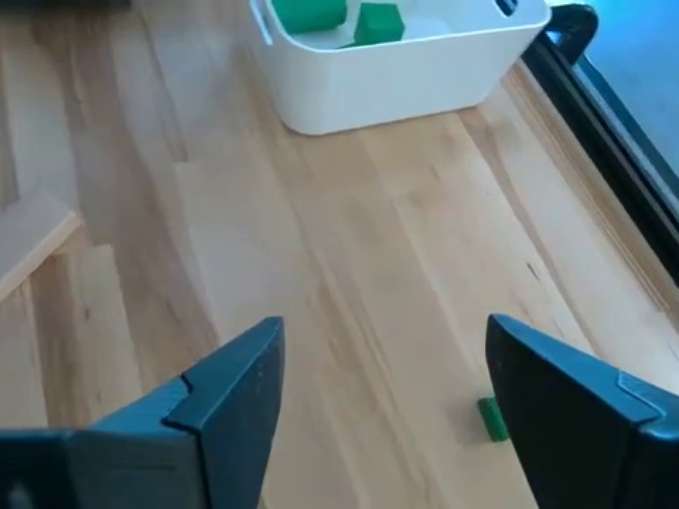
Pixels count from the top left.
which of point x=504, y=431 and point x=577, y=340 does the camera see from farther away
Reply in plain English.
Farther: point x=577, y=340
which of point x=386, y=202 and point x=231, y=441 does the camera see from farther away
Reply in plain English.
Farther: point x=386, y=202
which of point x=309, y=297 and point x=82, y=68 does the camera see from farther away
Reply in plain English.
Farther: point x=82, y=68
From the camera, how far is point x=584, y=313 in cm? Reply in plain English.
I'd say 30.8 centimeters.
